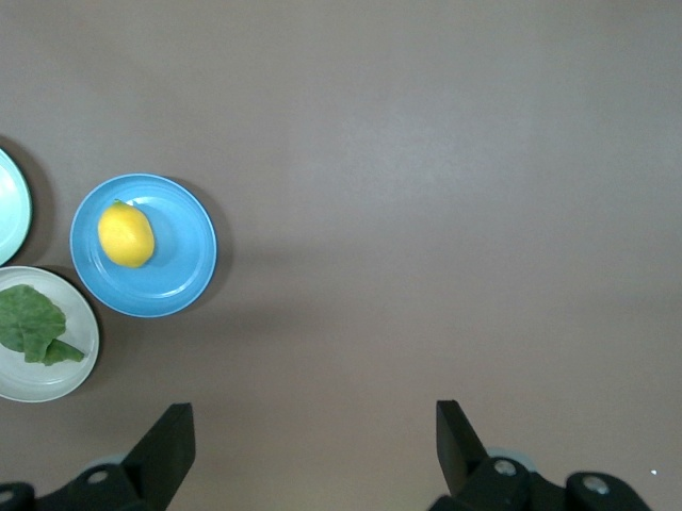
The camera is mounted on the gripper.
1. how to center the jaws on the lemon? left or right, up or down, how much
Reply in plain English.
26.1 cm to the left and 5.4 cm up to line up with the lemon.
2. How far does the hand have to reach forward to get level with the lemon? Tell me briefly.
Something like 36.2 cm.
